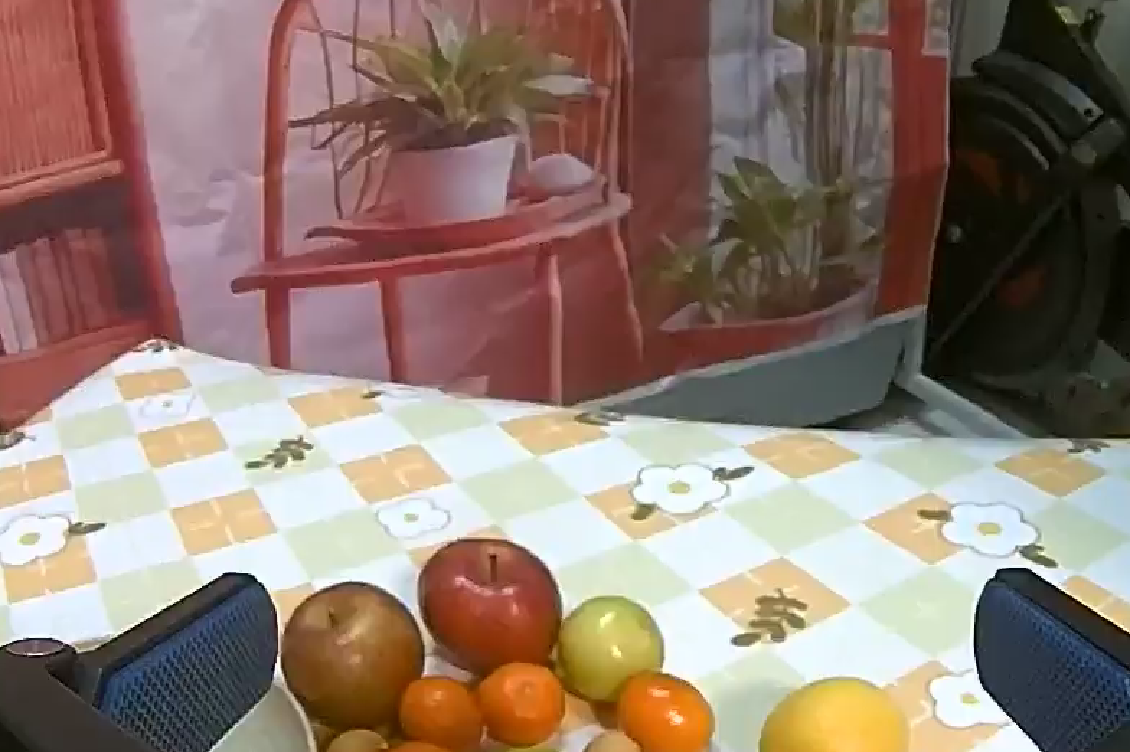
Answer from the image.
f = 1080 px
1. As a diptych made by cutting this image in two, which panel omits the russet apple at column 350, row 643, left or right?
Right
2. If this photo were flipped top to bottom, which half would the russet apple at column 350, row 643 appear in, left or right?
Left
